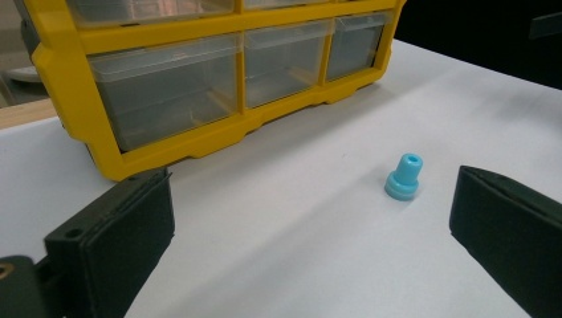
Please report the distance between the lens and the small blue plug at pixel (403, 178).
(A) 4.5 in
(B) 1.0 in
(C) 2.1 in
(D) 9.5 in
(D) 9.5 in
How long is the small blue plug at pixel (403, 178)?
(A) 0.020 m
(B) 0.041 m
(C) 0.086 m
(B) 0.041 m
